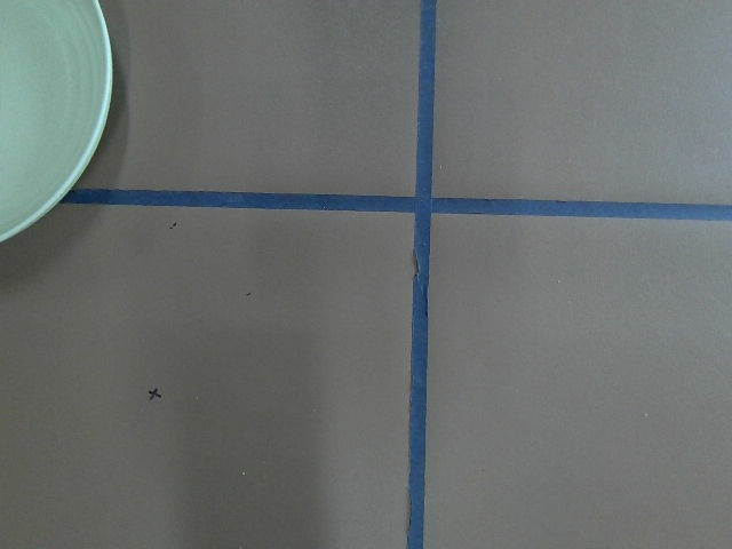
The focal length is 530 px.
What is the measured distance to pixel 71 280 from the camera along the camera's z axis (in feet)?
1.11

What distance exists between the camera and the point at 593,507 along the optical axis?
13.18 inches

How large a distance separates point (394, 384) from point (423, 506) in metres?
0.08

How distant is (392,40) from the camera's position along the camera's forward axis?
0.35 m

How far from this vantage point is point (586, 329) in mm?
340

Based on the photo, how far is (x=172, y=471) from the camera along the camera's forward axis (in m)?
0.33

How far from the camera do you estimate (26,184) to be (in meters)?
0.33

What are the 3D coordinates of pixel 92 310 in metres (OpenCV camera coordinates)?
(-0.176, 0.024, 0.339)

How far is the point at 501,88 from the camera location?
1.141 ft

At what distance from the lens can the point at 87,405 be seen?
1.102 ft

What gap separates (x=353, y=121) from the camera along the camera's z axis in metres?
0.35

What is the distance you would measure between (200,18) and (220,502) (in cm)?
31.4

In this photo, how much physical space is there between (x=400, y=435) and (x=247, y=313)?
12.5cm

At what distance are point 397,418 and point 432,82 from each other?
0.22m

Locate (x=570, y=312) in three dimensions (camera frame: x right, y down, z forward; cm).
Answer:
(13.1, 2.6, 34.1)

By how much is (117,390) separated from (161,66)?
0.696ft

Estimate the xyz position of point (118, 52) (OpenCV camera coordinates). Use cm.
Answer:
(-16.4, -14.5, 34.8)

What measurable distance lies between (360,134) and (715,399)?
0.938ft
